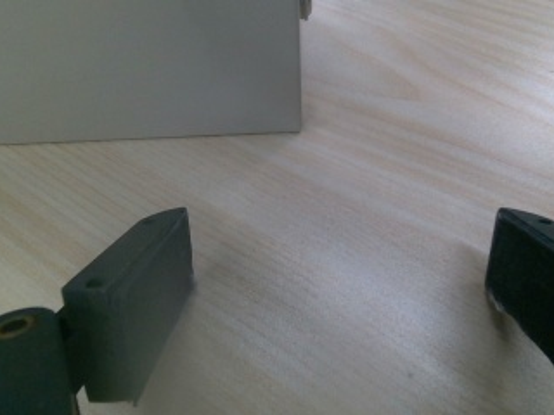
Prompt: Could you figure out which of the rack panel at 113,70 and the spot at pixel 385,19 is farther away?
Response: Looks like the spot at pixel 385,19.

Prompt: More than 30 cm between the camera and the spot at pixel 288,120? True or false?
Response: False.

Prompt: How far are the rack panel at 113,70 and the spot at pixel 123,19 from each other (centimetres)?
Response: 1.7 cm or so.

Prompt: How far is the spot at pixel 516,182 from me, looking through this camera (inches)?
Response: That's 4.5 in.

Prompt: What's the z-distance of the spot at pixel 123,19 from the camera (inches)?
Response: It's 4.2 in away.

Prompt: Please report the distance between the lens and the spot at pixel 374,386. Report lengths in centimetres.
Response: Roughly 9.2 cm from the viewpoint.

